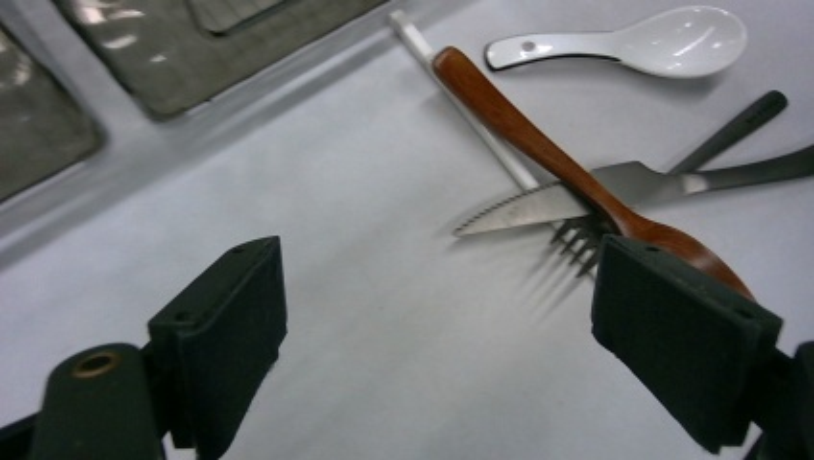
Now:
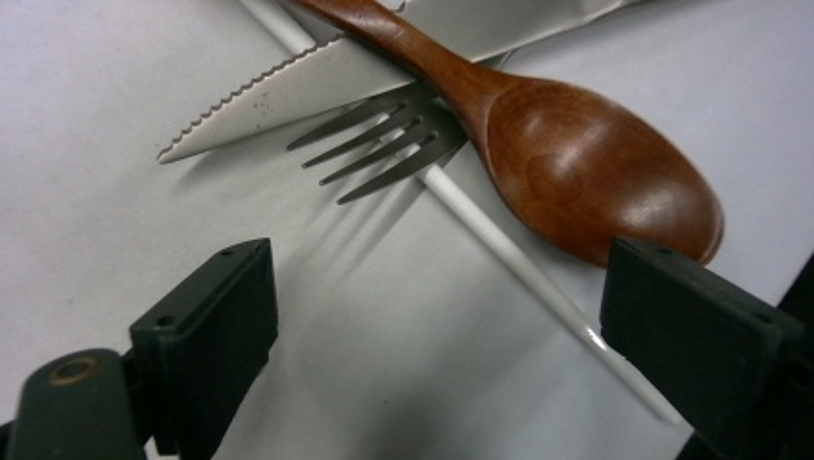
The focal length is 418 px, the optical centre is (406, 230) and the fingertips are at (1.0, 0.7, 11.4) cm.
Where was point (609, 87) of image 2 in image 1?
[694, 233]
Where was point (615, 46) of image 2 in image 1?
[698, 209]
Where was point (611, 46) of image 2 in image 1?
[695, 209]
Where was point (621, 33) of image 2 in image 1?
[701, 203]
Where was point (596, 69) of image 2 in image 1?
[686, 221]
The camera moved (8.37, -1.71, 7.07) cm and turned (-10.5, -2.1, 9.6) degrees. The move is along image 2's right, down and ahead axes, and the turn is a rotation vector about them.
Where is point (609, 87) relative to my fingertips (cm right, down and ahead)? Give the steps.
Same point in image 1: (694, 233)
Lens distortion: small
With the camera's turn undone = (694, 233) rotated by (10.5, 2.1, -9.6) degrees = (715, 102)
Parallax in x = 715 - 609 = 106 px
Pixels from centre = 715 - 406 = 309 px
Depth = (focal length · move right - pixels from centre · move ahead) / parallax = (418 · 8.37 - 309 · 7.07) / 106 = (3498.66 - 2184.63) / 106 = 1314.03 / 106 = 12.4 cm
Right of the camera = (x - centre x) · depth / focal length = (609 - 406) · 12.4 / 418 = 6.0 cm
Down from the camera = (y - centre y) · depth / focal length = (87 - 230) · 12.4 / 418 = -4.2 cm
Offset = (right, down, depth) - fingertips = (6.0, -4.2, 12.4) - (1.0, 0.7, 11.4) = (5.0, -4.9, 1.0) cm
Would closing now pinch that exact spot? no
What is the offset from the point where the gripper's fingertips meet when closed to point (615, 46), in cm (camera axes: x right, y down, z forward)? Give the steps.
Same point in image 1: (698, 209)
Lens distortion: small
With the camera's turn undone = (698, 209) rotated by (10.5, 2.1, -9.6) degrees = (718, 75)
Parallax in x = 718 - 615 = 103 px
Pixels from centre = 718 - 406 = 312 px
Depth = (focal length · move right - pixels from centre · move ahead) / parallax = (418 · 8.37 - 312 · 7.07) / 103 = (3498.66 - 2205.84) / 103 = 1292.82 / 103 = 12.6 cm
Right of the camera = (x - centre x) · depth / focal length = (615 - 406) · 12.6 / 418 = 6.3 cm
Down from the camera = (y - centre y) · depth / focal length = (46 - 230) · 12.6 / 418 = -5.5 cm
Offset = (right, down, depth) - fingertips = (6.3, -5.5, 12.6) - (1.0, 0.7, 11.4) = (5.3, -6.2, 1.2) cm
Would closing now pinch that exact spot? no
